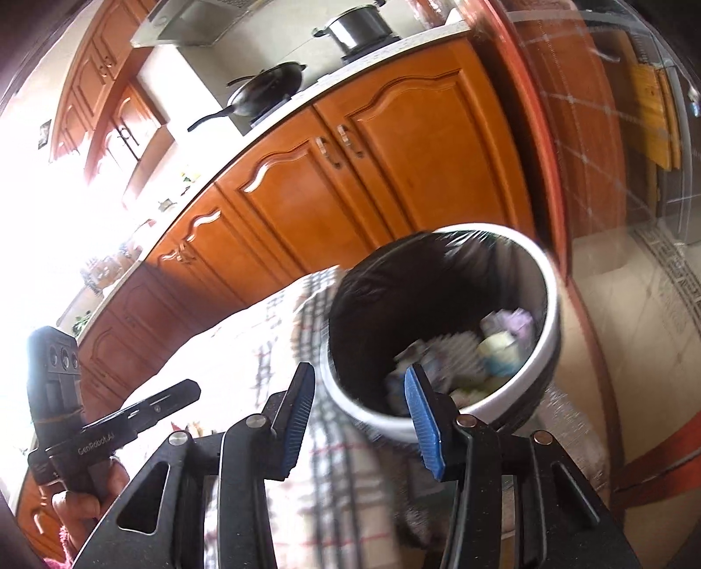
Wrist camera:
**Question:** Tell which is farther away: the spot at pixel 303,300 or the spot at pixel 238,437.
**Answer:** spot at pixel 303,300

**Question:** Tell which is farther away: the spot at pixel 348,219 or the spot at pixel 505,173.
**Answer:** spot at pixel 348,219

**Question:** Tell which is farther away: the spot at pixel 215,288 or the spot at pixel 488,328.
**Answer:** spot at pixel 215,288

**Question:** From the camera, how far is the spot at pixel 420,425 in cm? Number only.
**Answer:** 9.1

